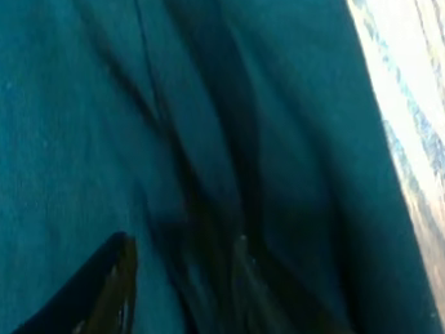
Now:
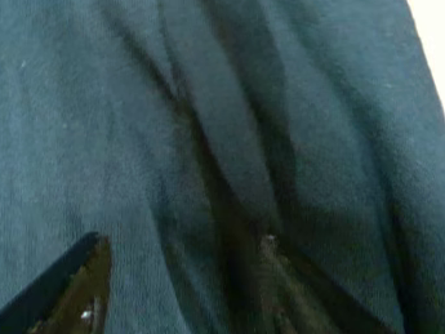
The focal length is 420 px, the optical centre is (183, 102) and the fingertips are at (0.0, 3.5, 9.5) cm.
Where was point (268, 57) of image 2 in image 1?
[242, 88]
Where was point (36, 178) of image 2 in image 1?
[17, 193]
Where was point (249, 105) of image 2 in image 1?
[223, 130]
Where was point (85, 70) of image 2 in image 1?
[67, 93]
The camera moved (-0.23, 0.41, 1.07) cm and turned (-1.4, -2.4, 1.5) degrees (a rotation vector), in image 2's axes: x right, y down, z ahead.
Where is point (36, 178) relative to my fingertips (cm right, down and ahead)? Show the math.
Same point in image 1: (17, 193)
Lens distortion: small
Corrected for the turn = (17, 193) rotated by (1.4, 2.4, -1.5) degrees = (40, 185)
Shift in y = 185 − 178 = 7 px, too small to triangulate
Estimated depth ≈ 12.3 cm
Right of the camera = (x − centre x) × depth ÷ focal length = (36 − 183) × 12.3 ÷ 420 = -4.3 cm
Down from the camera = (y − centre y) × depth ÷ focal length = (178 − 102) × 12.3 ÷ 420 = 2.2 cm
Offset = (right, down, depth) − fingertips = (-4.3, 2.2, 12.3) − (0.0, 3.5, 9.5) = (-4.3, -1.3, 2.8) cm
Would the fingertips close on that exact spot? no
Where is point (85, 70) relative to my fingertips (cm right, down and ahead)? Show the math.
Same point in image 1: (67, 93)
Lens distortion: small
Corrected for the turn = (67, 93) rotated by (1.4, 2.4, -1.5) degrees = (85, 86)
Shift in y = 86 − 70 = 16 px
Pixels from centre = 86 − 102 = -16 px
Depth = (focal length × move down − pixels from centre × move ahead) ÷ shift = (420 × 0.41 − (-16) × 1.07) ÷ 16 = (172.2 − (-17.12)) ÷ 16 = 189.32 ÷ 16 = 11.8 cm
Right of the camera = (x − centre x) × depth ÷ focal length = (85 − 183) × 11.8 ÷ 420 = -2.8 cm
Down from the camera = (y − centre y) × depth ÷ focal length = (70 − 102) × 11.8 ÷ 420 = -0.9 cm
Offset = (right, down, depth) − fingertips = (-2.8, -0.9, 11.8) − (0.0, 3.5, 9.5) = (-2.8, -4.4, 2.3) cm
Would the fingertips close on that exact spot? no
